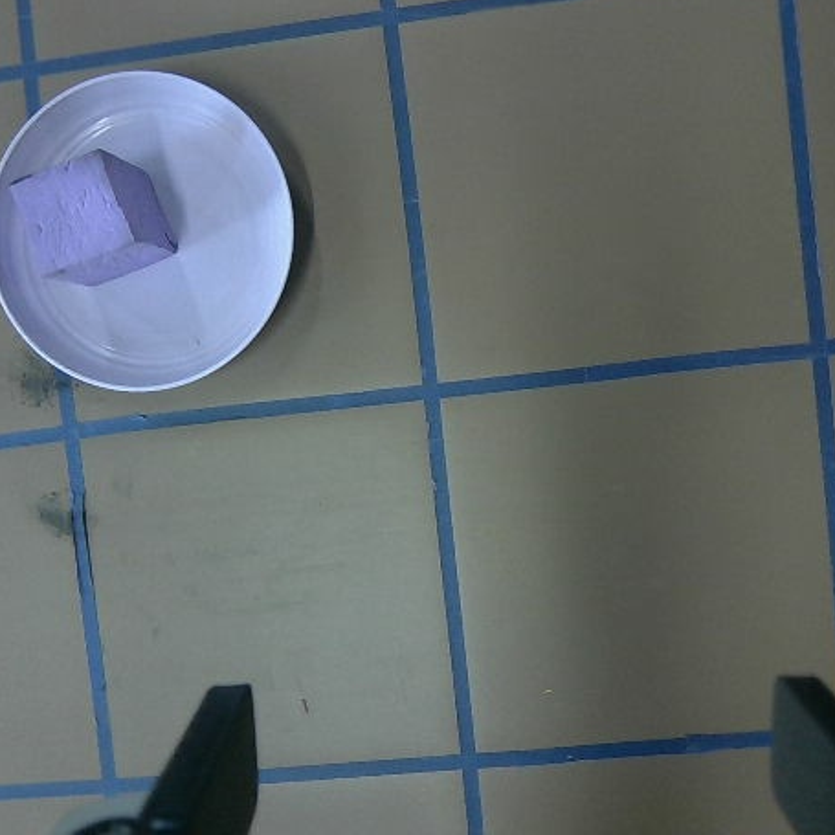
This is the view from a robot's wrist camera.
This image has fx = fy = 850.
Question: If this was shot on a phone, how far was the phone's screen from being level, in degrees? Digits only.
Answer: 7

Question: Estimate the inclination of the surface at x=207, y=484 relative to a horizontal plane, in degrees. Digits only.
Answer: 0

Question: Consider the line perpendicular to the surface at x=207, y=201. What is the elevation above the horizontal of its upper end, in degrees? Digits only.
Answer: 89

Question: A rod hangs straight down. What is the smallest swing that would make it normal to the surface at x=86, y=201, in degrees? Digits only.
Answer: 1

